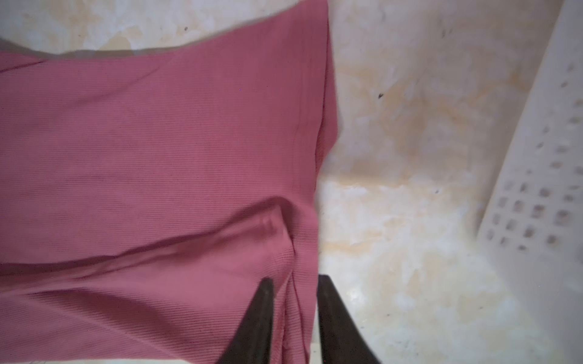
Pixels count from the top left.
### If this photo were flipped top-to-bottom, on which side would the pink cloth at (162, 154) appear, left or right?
left

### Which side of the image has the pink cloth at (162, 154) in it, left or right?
left

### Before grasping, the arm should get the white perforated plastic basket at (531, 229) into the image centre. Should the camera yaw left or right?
right

